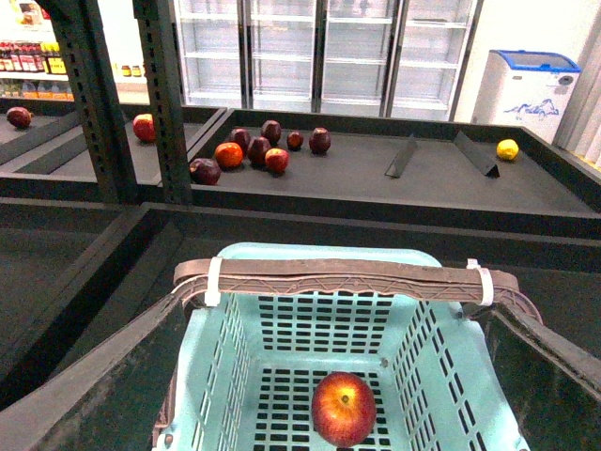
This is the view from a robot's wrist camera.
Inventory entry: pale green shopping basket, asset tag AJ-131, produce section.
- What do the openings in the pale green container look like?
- They are narrow slots lined up in neat rows.
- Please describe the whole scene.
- A pale green slotted basket with a single red fruit inside sits in the foreground. Behind it are dark display bins with more fruit scattered in them. Further back there are white shelves, some rows of bottles and a white box-shaped unit with a blue top edge.
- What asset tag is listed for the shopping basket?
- AJ-131
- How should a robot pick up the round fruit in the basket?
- Grip it gently to avoid bruising.
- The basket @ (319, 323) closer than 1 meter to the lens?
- yes
